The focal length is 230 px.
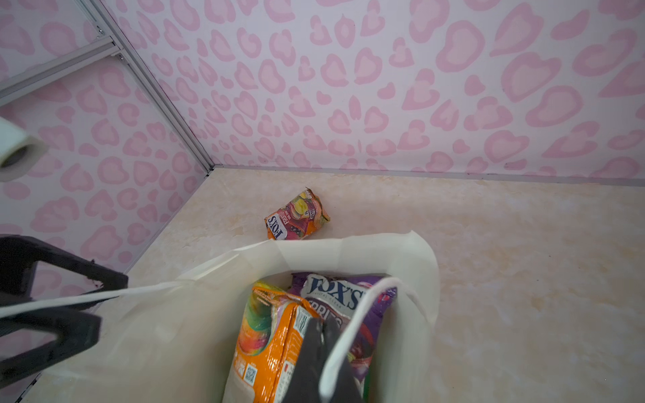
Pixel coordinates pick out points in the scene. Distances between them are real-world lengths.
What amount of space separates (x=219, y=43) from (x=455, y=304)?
0.696 m

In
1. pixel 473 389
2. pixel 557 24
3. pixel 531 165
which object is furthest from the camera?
pixel 531 165

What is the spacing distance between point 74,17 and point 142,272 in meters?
0.592

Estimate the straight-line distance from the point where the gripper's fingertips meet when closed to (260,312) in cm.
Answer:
10.4

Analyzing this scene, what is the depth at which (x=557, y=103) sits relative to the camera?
1.284ft

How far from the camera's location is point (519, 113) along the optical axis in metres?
0.420

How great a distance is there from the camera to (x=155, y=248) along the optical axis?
63.5 centimetres

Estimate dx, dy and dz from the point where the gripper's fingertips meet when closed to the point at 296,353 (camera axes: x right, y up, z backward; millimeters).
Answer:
(-17, -47, -62)

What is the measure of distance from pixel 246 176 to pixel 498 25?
2.223ft

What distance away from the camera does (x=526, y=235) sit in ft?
1.311

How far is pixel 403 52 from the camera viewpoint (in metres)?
0.419

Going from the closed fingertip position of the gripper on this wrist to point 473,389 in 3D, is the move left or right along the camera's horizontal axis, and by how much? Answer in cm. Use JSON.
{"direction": "right", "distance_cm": 20.2}

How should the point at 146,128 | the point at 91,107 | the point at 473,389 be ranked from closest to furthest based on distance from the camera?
the point at 473,389 < the point at 91,107 < the point at 146,128

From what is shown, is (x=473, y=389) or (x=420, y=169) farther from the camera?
(x=420, y=169)

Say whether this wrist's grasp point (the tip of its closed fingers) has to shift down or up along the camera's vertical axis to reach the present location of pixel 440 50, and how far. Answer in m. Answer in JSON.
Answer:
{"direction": "up", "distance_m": 0.301}

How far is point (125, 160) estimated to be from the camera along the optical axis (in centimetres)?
65.1

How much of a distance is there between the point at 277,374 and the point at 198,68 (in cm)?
68.9

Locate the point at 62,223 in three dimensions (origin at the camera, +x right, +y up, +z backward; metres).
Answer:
(-0.628, -0.048, -0.548)

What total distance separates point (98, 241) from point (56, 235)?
8.1 centimetres

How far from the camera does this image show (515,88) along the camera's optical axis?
39.7 cm

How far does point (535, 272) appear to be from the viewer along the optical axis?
1.187ft

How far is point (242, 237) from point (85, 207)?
41.7cm

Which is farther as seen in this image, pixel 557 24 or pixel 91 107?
pixel 91 107

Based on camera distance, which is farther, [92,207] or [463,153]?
[92,207]

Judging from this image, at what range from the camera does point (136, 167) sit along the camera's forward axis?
67.9 cm

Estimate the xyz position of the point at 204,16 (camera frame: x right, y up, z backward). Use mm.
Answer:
(-255, 383, -499)

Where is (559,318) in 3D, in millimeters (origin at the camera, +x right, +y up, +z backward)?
(340, -153, -319)
